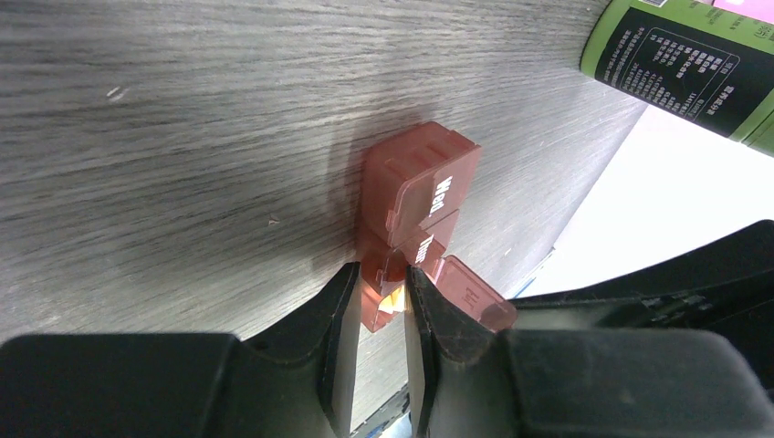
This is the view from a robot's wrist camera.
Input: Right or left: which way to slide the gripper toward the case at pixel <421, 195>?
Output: Going by the photo, right.
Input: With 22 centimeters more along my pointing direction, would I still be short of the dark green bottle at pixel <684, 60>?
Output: No
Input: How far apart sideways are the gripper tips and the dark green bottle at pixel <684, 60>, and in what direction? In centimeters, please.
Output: 14.6 centimeters right, approximately.
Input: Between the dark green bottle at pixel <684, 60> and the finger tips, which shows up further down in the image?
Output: The finger tips are further down in the image.
